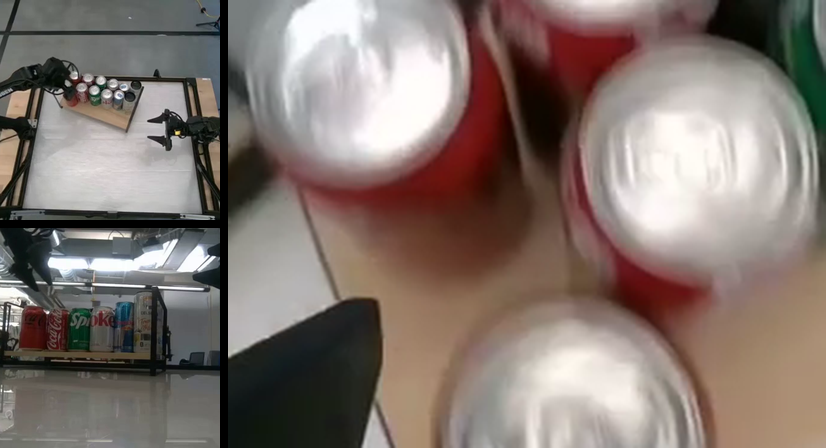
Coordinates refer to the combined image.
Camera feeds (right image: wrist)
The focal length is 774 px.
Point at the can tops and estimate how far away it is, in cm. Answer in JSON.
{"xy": [574, 434], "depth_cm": 16.1}
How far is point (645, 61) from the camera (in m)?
0.18
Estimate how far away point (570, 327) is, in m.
0.17
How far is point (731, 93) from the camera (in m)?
0.18
